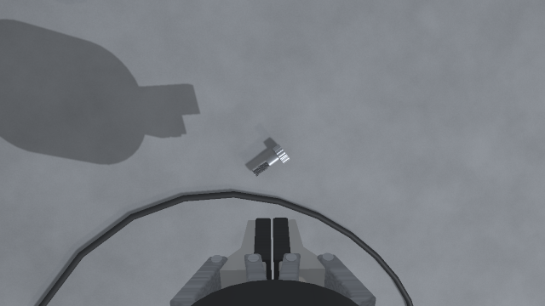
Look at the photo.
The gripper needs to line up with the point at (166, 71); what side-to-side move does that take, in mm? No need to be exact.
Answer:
left by 76 mm
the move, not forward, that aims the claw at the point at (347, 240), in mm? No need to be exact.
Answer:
right by 62 mm, then down by 76 mm
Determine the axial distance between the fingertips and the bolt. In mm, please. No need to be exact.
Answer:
95 mm
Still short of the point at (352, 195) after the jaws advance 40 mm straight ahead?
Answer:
yes
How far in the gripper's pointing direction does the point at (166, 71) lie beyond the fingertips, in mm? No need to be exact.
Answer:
120 mm
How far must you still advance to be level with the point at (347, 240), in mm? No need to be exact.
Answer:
88 mm
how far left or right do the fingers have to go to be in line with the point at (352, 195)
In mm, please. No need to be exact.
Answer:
right by 66 mm
